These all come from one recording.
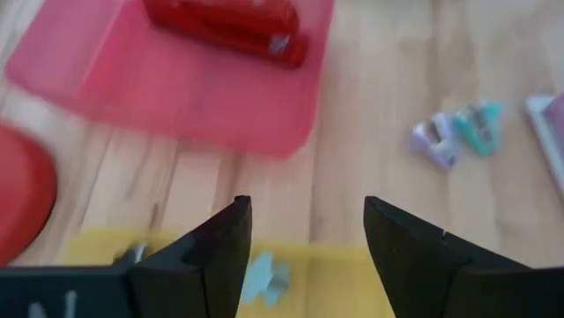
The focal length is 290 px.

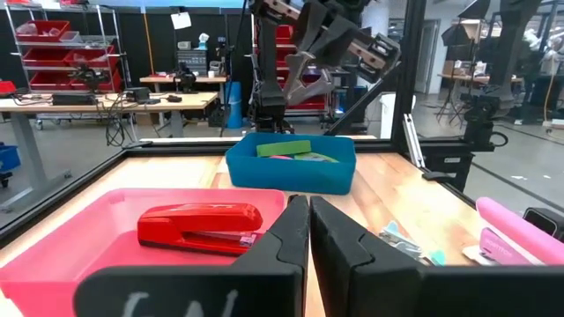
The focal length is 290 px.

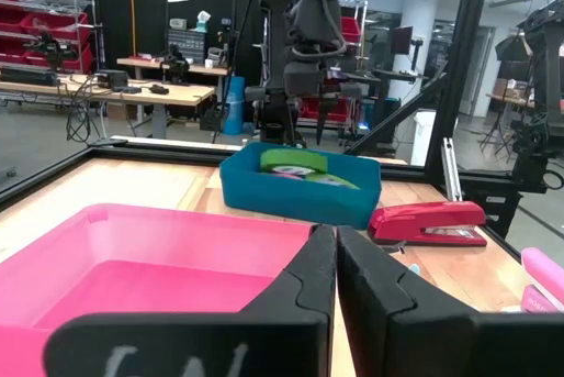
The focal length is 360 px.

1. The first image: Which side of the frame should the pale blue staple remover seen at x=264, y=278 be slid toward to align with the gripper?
right
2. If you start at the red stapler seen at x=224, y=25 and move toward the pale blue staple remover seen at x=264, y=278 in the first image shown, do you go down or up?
down
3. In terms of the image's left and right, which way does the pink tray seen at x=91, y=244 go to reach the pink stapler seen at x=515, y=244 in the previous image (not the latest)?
right
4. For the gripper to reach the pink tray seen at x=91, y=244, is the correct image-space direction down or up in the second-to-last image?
down
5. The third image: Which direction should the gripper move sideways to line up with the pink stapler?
right
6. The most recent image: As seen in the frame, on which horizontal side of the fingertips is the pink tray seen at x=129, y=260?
left
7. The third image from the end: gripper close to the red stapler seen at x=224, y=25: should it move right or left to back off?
right
